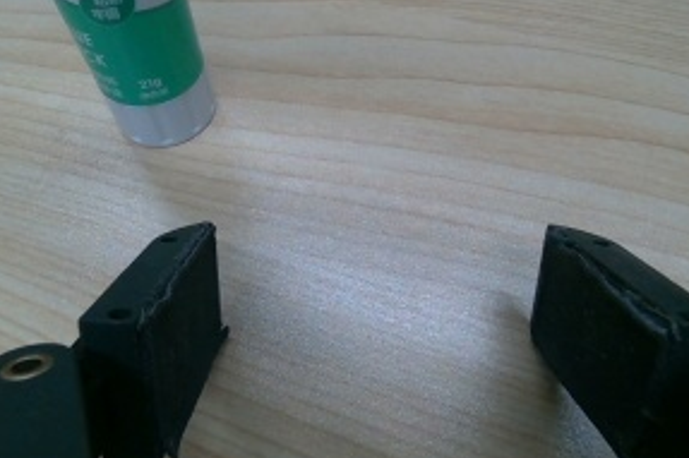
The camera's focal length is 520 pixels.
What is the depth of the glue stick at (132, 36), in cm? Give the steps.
Physical size: about 2.4 cm
Opposite edges: (85, 62), (187, 8)
Size in pixels = sqrt((187 - 85)^2 + (62 - 8)^2) = 115 px
Distance from the camera = focal length * physical size / size in pixels = 520 * 2.4 / 115 = 10.9 cm
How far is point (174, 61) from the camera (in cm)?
11.0
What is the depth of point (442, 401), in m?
0.099
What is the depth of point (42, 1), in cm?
15.5
